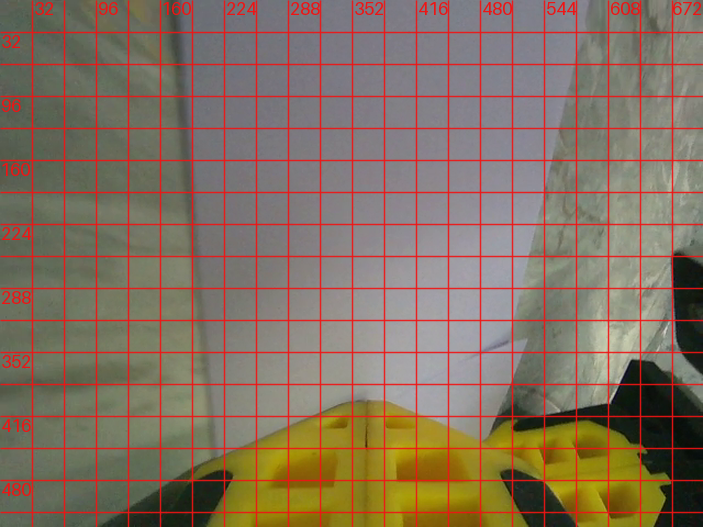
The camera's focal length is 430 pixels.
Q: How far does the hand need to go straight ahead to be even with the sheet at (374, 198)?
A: Looks like 0.005 metres.
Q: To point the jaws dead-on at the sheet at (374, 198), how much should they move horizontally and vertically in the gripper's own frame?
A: Translate 0.002 metres right and 0.049 metres up.
